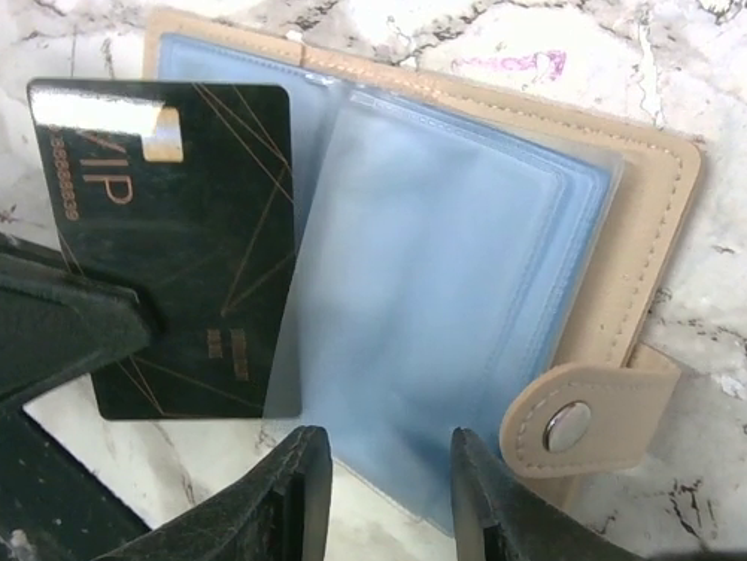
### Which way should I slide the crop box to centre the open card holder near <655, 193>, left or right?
right

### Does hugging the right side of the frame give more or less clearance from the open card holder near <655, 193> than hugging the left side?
less

